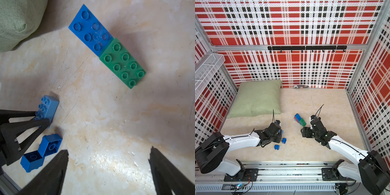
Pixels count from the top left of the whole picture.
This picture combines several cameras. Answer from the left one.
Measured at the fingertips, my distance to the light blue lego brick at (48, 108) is 8in.
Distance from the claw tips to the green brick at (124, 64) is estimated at 4in.
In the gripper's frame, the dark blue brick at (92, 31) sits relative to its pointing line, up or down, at 4in up.
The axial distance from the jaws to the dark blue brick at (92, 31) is 4in.
